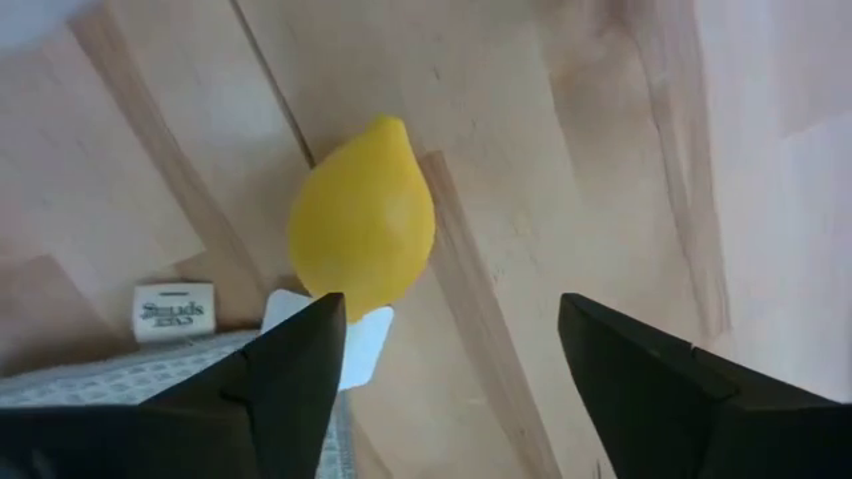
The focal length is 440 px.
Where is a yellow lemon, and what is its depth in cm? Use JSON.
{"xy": [362, 225], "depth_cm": 12.6}
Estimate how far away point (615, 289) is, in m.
0.189
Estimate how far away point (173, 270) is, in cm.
15.1
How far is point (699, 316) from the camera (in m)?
0.202
